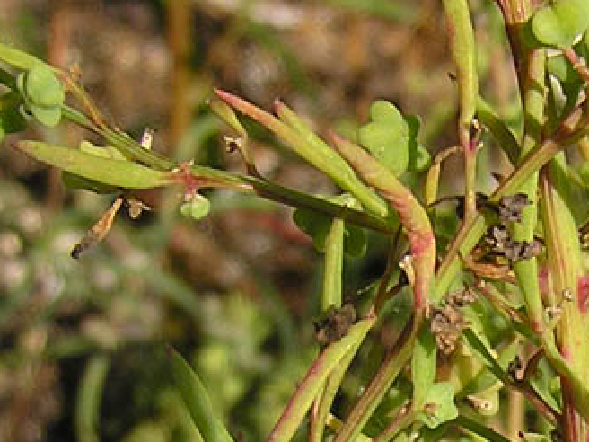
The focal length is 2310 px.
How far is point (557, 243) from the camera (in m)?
0.134
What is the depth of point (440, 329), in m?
0.125
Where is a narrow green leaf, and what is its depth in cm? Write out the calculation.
Position in the image: (403, 212)
Edge pixels: (336, 133), (430, 304)
Size in pixels = √((430 − 336)² + (304 − 133)²) = 195 px
Real size ≈ 1.1 cm
Depth = focal length × real size ÷ size in pixels = 2310 × 1.1 ÷ 195 = 13.0 cm
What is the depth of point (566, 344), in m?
0.133
